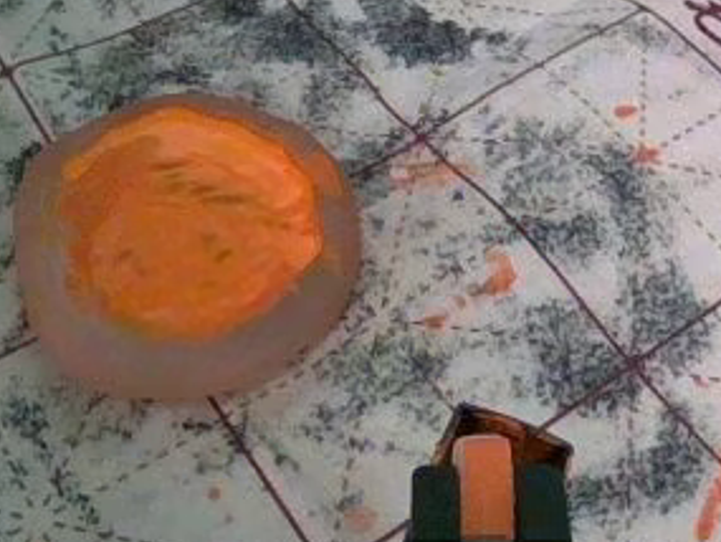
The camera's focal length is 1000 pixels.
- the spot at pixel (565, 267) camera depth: 28.4 cm
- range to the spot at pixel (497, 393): 26.4 cm
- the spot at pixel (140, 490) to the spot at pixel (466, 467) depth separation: 9.4 cm
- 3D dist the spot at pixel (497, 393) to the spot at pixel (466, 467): 10.6 cm
